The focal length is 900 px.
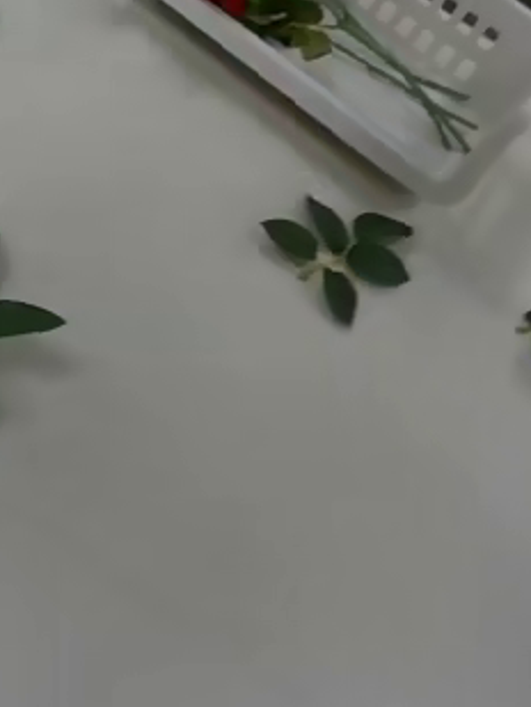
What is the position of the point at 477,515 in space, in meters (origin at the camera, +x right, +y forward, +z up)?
(0.121, 0.546, -0.091)

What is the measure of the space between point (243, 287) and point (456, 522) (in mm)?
187

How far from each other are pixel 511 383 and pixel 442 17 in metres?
0.42

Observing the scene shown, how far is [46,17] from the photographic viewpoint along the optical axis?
0.66 metres

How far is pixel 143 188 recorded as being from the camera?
589mm

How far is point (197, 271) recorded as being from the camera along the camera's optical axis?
0.56m

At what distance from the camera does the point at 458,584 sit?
19.97 inches

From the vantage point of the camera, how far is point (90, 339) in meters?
0.49

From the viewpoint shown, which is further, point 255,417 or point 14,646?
point 255,417

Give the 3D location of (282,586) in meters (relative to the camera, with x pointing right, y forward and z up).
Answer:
(0.008, 0.453, -0.110)

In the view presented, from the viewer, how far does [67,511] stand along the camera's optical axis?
0.42 meters

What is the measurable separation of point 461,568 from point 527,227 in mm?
387

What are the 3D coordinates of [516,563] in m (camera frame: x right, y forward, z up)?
(0.140, 0.536, -0.116)

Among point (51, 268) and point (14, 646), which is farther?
point (51, 268)

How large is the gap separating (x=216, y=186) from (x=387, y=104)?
26.1cm

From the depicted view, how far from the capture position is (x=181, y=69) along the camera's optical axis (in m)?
0.70

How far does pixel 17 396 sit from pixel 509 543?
0.29m

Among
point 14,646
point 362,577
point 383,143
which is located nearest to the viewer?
point 14,646

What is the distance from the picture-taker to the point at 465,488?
1.822 feet

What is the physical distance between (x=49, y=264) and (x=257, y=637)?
0.747ft

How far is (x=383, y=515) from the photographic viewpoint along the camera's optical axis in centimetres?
51.1

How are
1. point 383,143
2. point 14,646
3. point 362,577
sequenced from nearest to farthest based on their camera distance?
point 14,646 < point 362,577 < point 383,143

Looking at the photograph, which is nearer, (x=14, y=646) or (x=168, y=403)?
(x=14, y=646)
